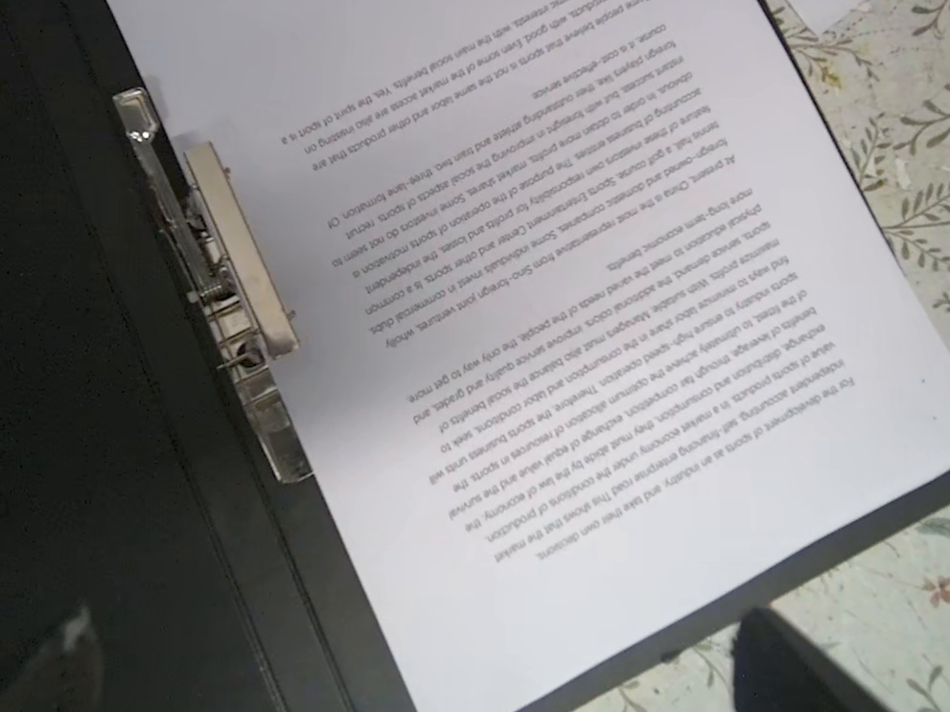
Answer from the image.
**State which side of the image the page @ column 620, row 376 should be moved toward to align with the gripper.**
left

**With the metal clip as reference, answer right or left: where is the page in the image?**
right

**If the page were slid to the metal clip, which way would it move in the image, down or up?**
up

